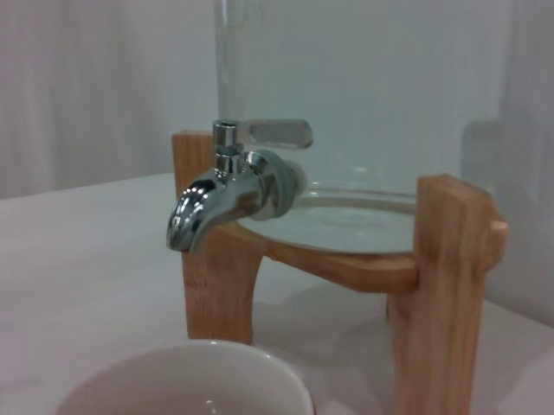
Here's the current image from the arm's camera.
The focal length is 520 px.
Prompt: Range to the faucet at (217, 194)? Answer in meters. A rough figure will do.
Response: 0.23

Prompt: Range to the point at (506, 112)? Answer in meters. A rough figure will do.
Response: 0.38

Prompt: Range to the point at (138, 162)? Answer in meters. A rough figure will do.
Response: 0.86

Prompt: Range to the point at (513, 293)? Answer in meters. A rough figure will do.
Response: 0.41

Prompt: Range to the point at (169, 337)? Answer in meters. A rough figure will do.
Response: 0.37

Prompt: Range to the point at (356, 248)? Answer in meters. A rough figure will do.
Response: 0.25

